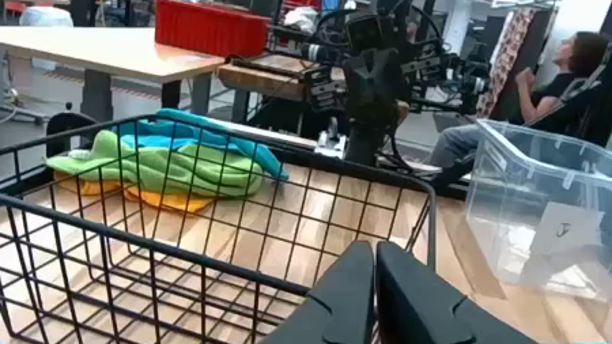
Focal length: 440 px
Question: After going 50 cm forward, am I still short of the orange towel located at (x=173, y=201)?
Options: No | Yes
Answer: No

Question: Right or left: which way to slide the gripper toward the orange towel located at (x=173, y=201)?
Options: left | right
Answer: left

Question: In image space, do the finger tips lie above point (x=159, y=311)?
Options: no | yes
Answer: yes

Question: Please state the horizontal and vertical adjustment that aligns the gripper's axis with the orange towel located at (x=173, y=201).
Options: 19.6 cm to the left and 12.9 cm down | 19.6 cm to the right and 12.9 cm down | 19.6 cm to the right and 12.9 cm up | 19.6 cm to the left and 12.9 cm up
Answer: 19.6 cm to the left and 12.9 cm down

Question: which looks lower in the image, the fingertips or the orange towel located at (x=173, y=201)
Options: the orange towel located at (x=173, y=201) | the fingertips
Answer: the fingertips

